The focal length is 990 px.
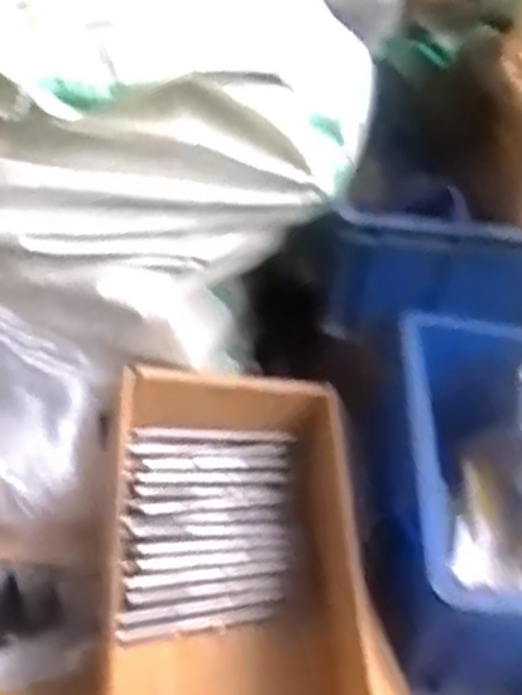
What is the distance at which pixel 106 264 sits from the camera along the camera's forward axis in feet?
2.734

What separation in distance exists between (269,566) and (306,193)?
0.326m

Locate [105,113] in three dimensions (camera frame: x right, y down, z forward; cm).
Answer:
(-12.0, -18.1, 74.5)

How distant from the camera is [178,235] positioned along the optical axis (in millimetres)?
835

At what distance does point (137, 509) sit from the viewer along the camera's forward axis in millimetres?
867

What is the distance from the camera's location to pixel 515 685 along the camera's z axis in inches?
30.37

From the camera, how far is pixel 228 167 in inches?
31.37

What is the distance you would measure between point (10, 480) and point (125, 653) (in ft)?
0.583

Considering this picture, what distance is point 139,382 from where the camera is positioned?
88.3 centimetres

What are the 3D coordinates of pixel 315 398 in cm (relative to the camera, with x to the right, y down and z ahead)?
(4.8, 4.6, 92.1)

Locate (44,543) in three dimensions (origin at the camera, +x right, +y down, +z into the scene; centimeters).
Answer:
(-18.9, 17.0, 85.7)

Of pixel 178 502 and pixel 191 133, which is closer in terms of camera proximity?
pixel 191 133

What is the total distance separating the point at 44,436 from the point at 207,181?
26.6 centimetres

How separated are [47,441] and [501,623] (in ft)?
1.282

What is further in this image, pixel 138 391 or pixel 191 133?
pixel 138 391

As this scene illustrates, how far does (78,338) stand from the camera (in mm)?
903

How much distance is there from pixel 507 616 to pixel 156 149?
43.1 cm

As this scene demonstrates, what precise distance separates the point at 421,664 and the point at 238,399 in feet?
0.915

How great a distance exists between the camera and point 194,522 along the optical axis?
2.904 ft

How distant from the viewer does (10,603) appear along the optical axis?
851 mm
